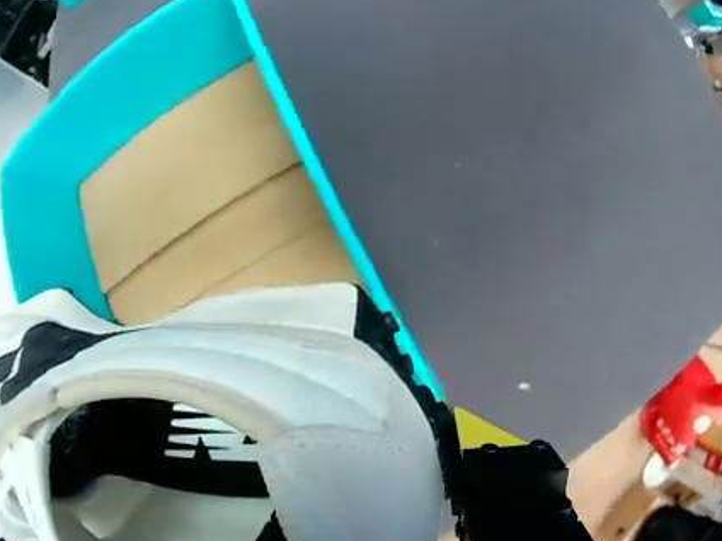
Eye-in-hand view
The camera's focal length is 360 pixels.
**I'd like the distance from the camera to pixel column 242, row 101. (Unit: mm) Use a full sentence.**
Along the camera's viewing axis, pixel column 242, row 101 is 339 mm out.

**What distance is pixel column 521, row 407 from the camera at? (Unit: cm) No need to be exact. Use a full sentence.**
Pixel column 521, row 407 sits 34 cm from the camera.

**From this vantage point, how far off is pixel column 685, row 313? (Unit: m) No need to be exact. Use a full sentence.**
The estimated depth of pixel column 685, row 313 from the camera is 0.33 m.

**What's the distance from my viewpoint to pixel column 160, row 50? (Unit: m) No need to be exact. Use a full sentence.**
From the viewpoint of this photo, pixel column 160, row 50 is 0.25 m away.

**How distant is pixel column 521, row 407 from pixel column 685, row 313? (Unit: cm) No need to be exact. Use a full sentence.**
A string stretched from pixel column 685, row 313 to pixel column 521, row 407 would measure 27 cm.

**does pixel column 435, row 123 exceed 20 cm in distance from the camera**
Yes

